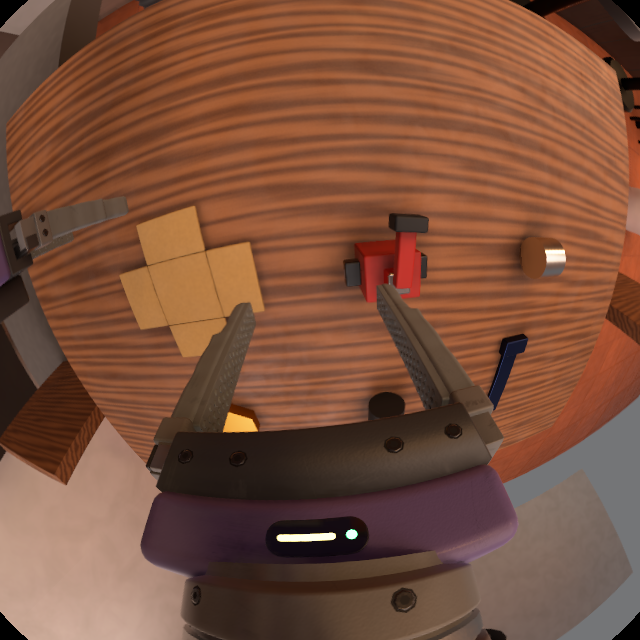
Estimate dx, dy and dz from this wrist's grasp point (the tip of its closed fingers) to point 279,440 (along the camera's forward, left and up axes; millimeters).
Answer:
(-109, 6, -39)

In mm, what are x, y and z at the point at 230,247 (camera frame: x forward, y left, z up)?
(249, 91, 74)

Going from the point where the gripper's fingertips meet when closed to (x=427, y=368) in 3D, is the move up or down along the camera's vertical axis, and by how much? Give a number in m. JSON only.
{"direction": "down", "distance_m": 0.028}

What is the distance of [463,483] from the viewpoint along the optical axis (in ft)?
0.132

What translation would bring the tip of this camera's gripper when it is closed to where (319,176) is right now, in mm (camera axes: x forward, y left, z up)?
(57, -3, 128)

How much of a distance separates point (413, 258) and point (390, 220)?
0.110ft

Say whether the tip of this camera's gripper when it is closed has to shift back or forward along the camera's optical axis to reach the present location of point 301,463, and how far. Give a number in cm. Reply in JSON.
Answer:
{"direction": "back", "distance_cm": 11.5}

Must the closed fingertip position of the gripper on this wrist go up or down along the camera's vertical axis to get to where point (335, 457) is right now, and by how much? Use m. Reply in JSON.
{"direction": "down", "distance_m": 0.041}

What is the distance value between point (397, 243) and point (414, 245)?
13 millimetres

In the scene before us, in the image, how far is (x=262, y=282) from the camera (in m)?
0.275

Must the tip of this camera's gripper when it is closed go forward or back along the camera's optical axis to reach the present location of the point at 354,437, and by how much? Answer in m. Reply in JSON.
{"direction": "back", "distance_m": 0.111}

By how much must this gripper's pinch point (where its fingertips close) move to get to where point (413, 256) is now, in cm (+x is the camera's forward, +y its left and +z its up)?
(1.6, -7.4, 3.8)

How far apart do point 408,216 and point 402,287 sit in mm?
56

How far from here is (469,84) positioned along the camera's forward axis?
16.7cm

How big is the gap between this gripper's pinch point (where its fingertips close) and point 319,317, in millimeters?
131

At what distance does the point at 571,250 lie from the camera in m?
0.258

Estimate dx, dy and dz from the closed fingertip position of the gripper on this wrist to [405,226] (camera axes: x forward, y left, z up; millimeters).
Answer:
(-2, -63, 55)

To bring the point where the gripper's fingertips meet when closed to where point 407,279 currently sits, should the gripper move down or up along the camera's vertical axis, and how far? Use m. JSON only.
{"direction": "up", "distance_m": 0.021}

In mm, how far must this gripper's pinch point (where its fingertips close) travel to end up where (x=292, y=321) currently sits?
135

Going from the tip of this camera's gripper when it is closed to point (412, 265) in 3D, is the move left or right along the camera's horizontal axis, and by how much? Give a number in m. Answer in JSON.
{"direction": "right", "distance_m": 0.074}
